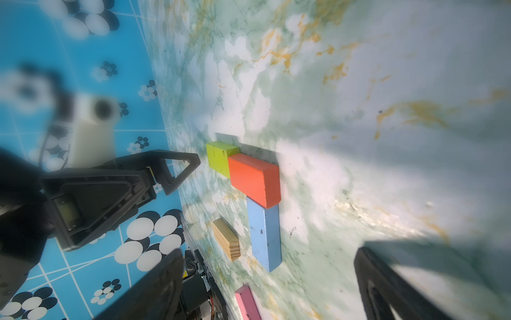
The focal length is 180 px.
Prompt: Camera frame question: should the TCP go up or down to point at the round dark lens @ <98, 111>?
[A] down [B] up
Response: B

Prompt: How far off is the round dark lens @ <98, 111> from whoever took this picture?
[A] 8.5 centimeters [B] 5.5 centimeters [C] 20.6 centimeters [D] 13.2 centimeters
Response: C

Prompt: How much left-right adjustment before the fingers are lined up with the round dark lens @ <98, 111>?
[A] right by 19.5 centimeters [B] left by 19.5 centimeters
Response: B

